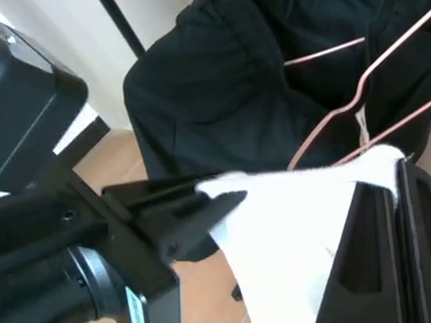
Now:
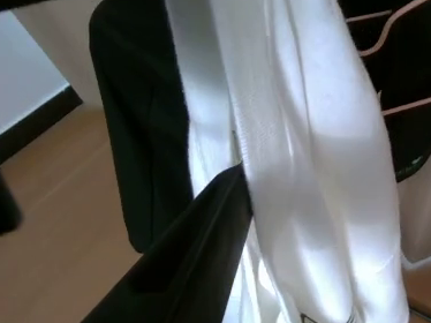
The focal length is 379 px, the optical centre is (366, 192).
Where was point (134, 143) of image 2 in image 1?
[164, 170]
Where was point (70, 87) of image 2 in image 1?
[99, 116]
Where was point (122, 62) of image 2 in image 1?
[150, 108]
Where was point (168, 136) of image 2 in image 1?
[191, 161]
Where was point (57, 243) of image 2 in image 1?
hidden
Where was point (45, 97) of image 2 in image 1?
[79, 128]
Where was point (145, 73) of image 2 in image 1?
[168, 114]
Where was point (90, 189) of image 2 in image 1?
hidden
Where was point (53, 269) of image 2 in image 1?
hidden
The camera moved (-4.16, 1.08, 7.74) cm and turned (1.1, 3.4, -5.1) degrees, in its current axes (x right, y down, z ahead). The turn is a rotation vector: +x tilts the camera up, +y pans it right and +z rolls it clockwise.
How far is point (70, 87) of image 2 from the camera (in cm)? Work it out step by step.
Match in image 1: (99, 116)
Lens distortion: too large to triangulate
Depth by eye: about 145.6 cm
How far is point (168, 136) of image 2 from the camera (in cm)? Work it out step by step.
Match in image 1: (191, 161)
Lens distortion: small
With the camera's turn undone = (191, 161) rotated by (-1.1, -3.4, 5.1) degrees = (167, 151)
Disparity in y = 151 - 136 = 15 px
Pixels from centre = 151 - 192 = -41 px
Depth = (focal length * move down - pixels from centre * move ahead) / disparity = (379 * 1.08 - (-41) * 7.74) / 15 = (409.32 - (-317.34)) / 15 = 726.66 / 15 = 48.4 cm
